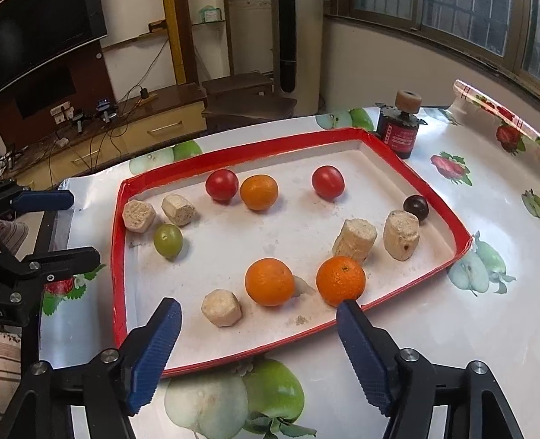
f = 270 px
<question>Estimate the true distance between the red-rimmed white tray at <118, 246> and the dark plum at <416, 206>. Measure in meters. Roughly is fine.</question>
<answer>0.28 m.</answer>
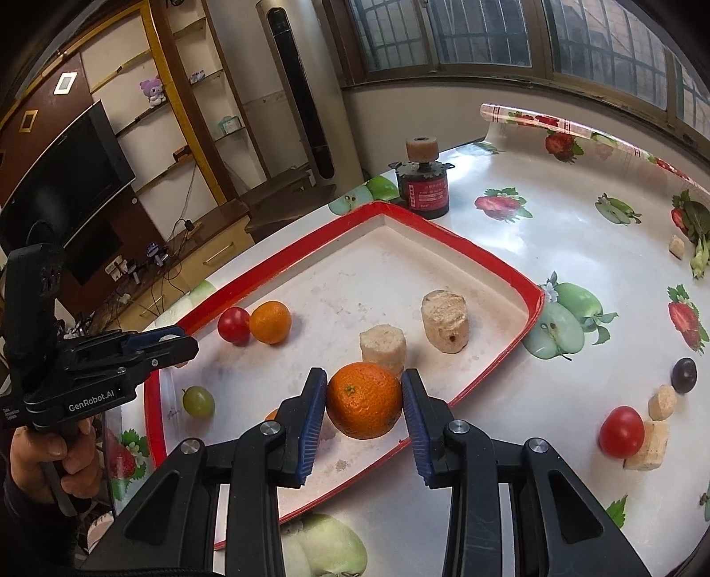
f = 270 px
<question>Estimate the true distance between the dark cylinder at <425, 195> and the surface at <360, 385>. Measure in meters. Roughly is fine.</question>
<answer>0.23 m.</answer>
